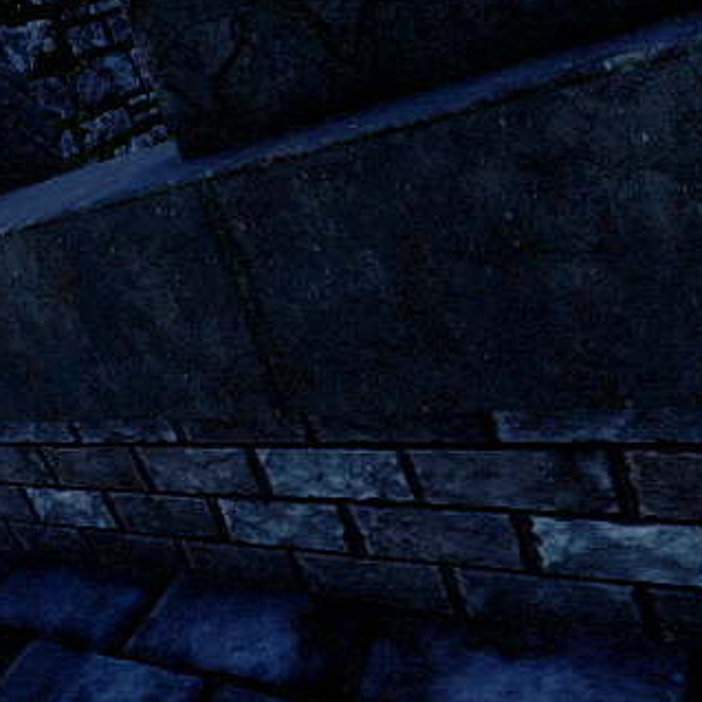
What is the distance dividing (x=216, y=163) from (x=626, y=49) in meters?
0.73

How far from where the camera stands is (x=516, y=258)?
1115 mm

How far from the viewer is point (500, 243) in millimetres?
1111

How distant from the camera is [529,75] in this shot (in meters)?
1.05

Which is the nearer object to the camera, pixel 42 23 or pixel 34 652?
pixel 34 652

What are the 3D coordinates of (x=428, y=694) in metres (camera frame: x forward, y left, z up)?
(1.45, -0.14, -0.67)

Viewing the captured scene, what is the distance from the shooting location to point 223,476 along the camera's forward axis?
168cm

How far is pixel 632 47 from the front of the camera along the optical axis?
39.1 inches

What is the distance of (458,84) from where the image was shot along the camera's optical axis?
1.20 metres

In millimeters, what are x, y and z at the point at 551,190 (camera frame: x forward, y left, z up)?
(1041, -283, 235)

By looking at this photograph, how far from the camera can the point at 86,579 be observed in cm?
205

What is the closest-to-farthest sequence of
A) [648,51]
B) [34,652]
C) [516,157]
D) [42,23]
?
1. [648,51]
2. [516,157]
3. [34,652]
4. [42,23]

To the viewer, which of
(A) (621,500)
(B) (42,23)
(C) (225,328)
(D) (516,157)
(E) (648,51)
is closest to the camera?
(E) (648,51)

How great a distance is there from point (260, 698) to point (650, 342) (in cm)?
107

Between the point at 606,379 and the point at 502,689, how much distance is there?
2.15 feet

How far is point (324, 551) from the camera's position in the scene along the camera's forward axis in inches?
65.7

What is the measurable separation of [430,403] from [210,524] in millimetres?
772

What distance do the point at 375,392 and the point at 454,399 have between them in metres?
0.15

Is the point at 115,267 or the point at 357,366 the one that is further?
the point at 115,267

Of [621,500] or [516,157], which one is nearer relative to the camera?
[516,157]

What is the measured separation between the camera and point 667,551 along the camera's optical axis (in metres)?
1.30

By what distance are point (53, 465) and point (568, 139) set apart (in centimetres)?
162

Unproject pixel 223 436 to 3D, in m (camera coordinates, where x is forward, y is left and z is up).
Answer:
(1.60, 0.30, -0.19)
